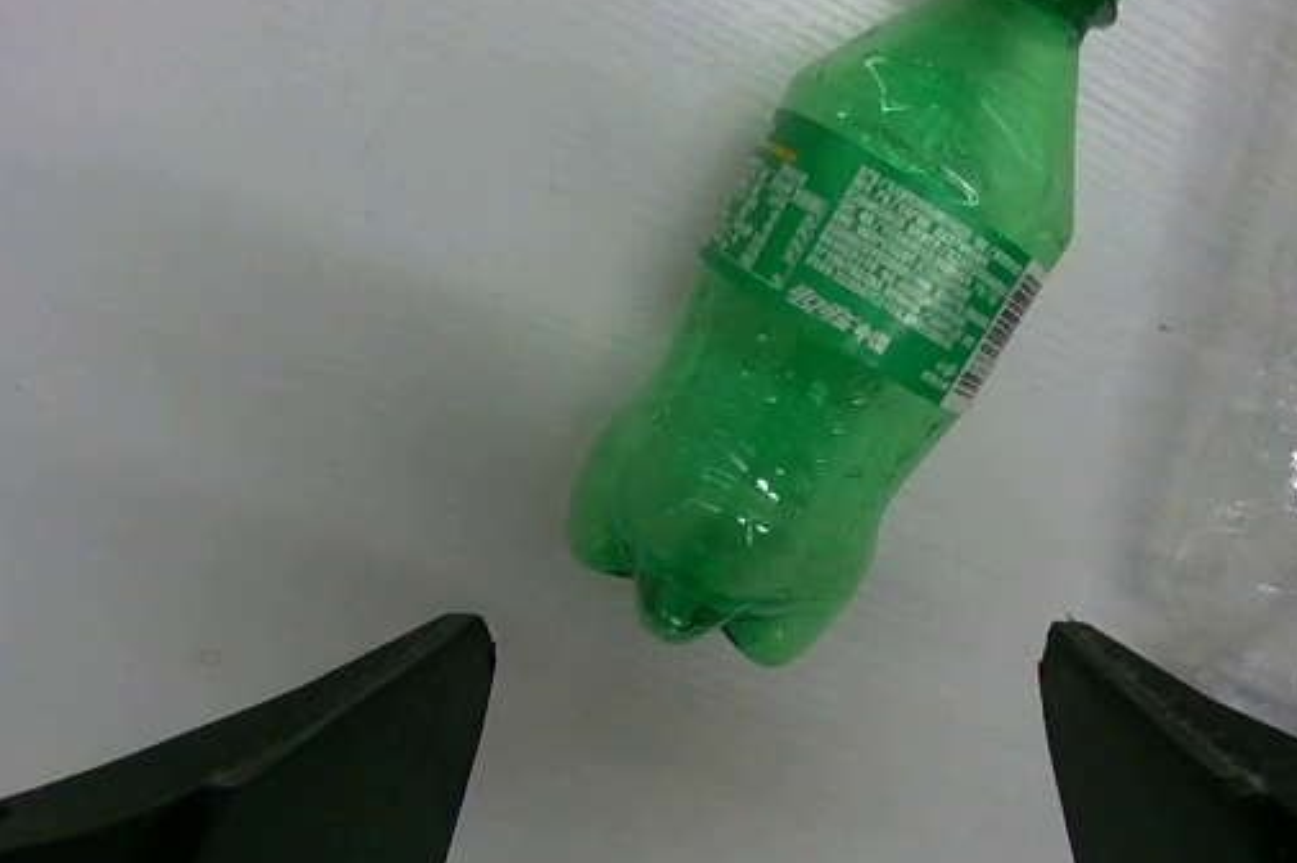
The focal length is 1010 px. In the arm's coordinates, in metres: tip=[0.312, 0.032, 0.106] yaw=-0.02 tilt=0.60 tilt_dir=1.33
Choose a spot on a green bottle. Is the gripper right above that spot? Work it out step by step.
Green bottle: at (887, 237)
Going straight down, the gripper lands at: (736, 548)
Offset right in the picture ≈ 0.027 m
Offset up in the picture ≈ 0.057 m
Picture right, in the arm's axes = (cos(yaw), sin(yaw)) = (cos(-0.02), sin(-0.02)) = (1.000, -0.020)
Picture up, in the arm's axes = (-sin(yaw), cos(yaw)) = (0.020, 1.000)
Move = offset right · picture right + offset up · picture up = 0.027 · (1.000, -0.020) + 0.057 · (0.020, 1.000) = (0.028, 0.056) m
Target = tip + move = (0.312, 0.032) + (0.028, 0.056) = (0.340, 0.088) m
Length of the move = √(0.028² + 0.056²) = 0.063 m
Lined up (within 0.02 m)? 0.063 ≥ 0.02, so no
